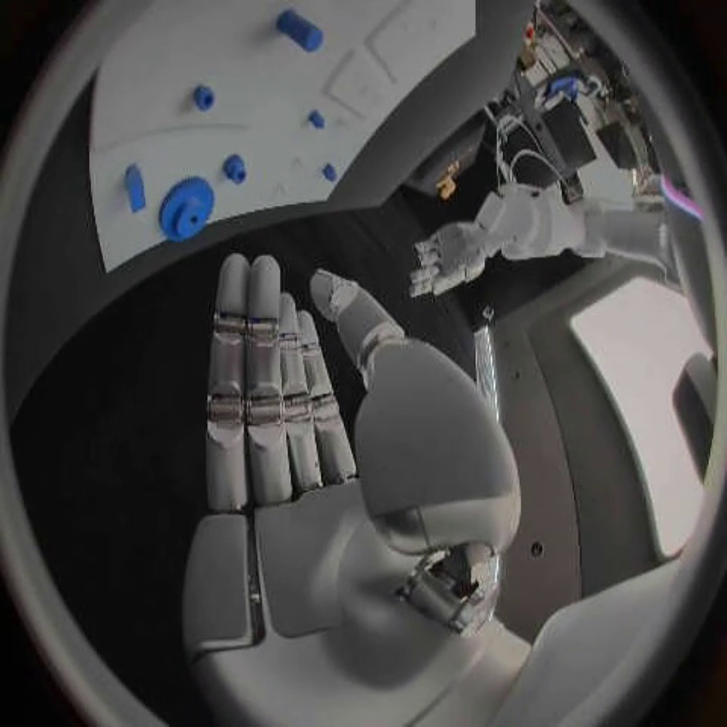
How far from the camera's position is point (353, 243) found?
114.5cm

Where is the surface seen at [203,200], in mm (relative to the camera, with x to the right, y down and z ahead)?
(-148, -126, 139)

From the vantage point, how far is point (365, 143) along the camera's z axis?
29.7 cm

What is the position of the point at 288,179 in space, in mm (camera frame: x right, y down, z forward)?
(-101, -216, 242)

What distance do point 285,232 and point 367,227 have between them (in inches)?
28.69

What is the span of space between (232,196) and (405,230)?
2042mm

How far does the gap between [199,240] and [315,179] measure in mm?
204

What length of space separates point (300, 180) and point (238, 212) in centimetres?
10.9

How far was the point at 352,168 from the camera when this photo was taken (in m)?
0.350

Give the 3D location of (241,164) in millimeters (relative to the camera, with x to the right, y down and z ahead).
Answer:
(-115, -159, 146)

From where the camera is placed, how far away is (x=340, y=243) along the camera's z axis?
1045 mm

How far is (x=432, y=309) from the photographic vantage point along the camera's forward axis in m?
1.771

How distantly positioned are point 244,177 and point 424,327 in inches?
59.83

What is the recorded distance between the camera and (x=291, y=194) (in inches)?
11.02

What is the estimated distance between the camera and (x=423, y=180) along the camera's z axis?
125.9cm

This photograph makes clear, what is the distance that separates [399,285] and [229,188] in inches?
52.84

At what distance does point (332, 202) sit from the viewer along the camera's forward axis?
42.3 cm

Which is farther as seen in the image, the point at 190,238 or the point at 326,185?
the point at 326,185

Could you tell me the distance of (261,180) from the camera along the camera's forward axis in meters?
0.204
